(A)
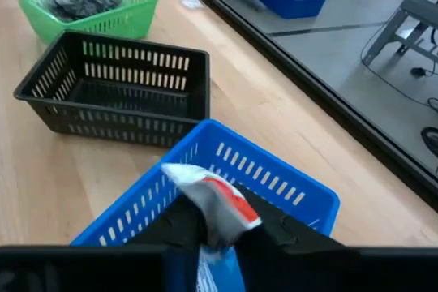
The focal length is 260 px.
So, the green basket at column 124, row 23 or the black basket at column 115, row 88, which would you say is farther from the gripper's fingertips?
the green basket

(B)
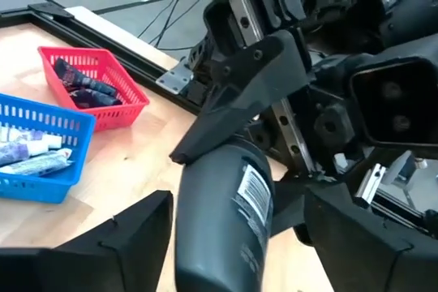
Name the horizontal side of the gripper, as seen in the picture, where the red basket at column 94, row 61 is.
left

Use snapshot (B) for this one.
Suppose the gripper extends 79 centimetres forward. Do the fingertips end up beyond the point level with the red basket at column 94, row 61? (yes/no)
yes

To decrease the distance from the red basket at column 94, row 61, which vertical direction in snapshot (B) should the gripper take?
up

